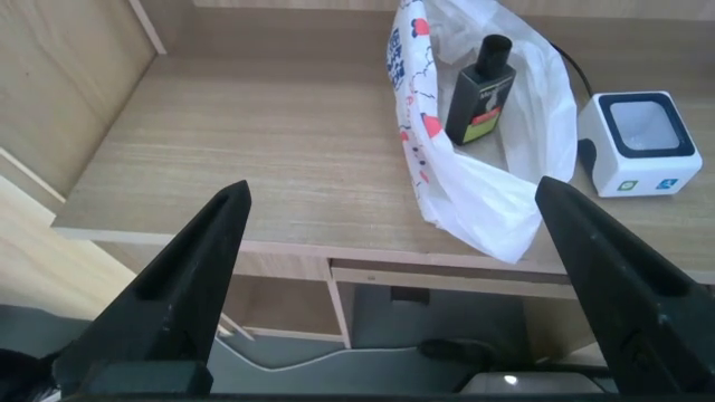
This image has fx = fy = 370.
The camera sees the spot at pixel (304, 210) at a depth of 15 in.
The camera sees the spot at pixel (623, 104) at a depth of 15 in.
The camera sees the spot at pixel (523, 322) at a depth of 37 in.
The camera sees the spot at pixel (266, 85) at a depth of 20 in.
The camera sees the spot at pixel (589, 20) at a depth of 23 in.
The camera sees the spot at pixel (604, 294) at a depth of 4 in.
